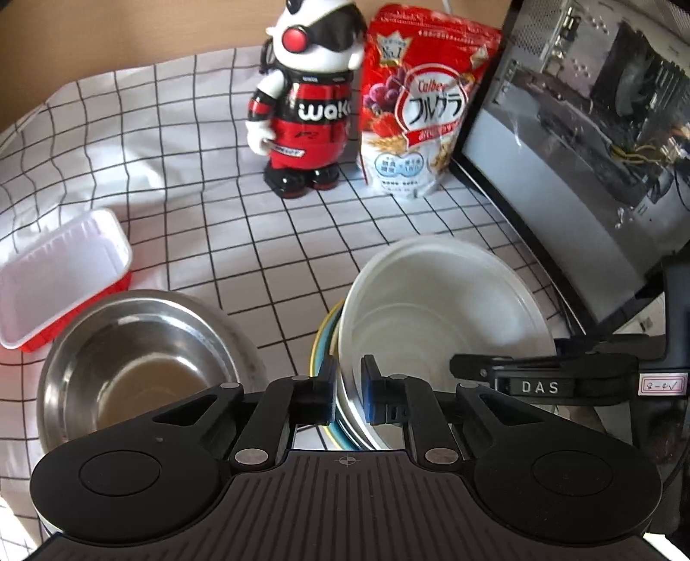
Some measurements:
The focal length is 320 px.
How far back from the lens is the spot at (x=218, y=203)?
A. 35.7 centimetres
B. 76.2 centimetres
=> A
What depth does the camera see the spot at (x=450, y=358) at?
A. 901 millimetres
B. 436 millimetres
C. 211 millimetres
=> C
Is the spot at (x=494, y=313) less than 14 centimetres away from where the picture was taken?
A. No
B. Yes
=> A
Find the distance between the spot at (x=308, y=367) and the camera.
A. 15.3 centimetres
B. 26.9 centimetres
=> B
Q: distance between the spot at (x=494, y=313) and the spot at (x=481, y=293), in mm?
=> 17 millimetres
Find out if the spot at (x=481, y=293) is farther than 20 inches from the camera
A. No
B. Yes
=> A
